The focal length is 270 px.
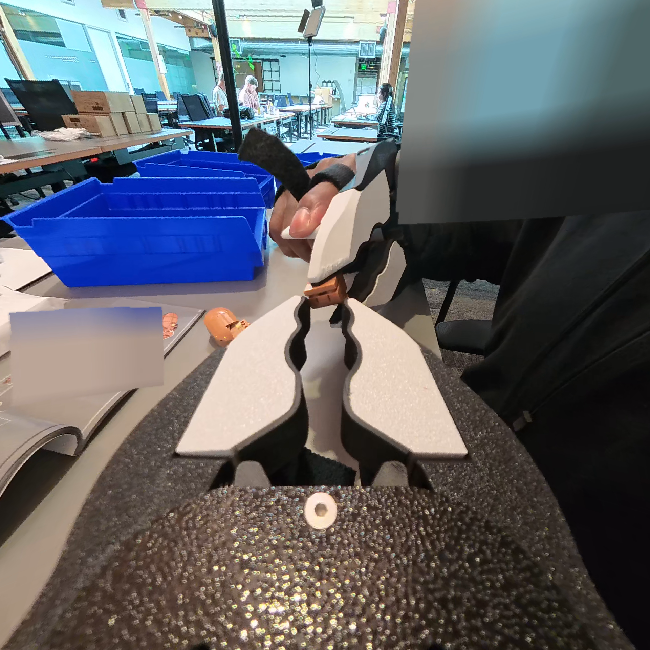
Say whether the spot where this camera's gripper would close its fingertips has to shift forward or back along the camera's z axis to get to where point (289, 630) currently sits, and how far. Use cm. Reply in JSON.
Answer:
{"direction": "back", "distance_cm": 10.6}

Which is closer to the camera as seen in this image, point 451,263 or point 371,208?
point 371,208

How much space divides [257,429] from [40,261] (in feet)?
1.950

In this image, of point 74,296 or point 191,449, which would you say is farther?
point 74,296

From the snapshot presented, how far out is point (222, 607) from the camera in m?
0.039

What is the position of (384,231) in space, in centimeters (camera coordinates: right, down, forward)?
(4.5, -7.0, 20.4)

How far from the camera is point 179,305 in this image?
370 millimetres

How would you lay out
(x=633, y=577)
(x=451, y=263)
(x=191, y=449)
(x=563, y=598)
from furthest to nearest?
(x=451, y=263)
(x=633, y=577)
(x=191, y=449)
(x=563, y=598)

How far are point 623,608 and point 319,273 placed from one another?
0.781 ft

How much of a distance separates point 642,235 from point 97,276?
1.859ft

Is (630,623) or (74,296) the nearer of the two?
(630,623)

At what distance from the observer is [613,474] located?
0.153 meters

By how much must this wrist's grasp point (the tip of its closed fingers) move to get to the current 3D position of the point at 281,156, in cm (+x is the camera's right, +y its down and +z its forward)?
(-2.6, -9.3, 2.6)

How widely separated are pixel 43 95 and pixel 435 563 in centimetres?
350.2

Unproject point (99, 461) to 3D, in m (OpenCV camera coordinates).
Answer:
(-0.176, 0.106, 0.213)

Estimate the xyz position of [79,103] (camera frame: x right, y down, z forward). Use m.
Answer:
(-1.927, -1.736, 2.140)

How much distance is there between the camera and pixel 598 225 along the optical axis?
8.13 inches

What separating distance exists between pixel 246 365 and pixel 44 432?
0.213 metres

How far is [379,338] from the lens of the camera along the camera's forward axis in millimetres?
99

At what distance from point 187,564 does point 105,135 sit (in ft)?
10.170

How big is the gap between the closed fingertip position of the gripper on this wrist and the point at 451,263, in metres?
0.300

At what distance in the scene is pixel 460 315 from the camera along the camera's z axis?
5.539 ft

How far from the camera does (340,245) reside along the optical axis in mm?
134

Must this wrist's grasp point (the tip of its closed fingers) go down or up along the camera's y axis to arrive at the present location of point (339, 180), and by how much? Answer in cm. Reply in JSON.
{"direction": "up", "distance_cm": 7.6}

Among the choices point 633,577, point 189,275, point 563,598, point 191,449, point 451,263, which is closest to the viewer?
point 563,598

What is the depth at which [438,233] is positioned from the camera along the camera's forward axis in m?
0.342

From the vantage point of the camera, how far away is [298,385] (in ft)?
0.260
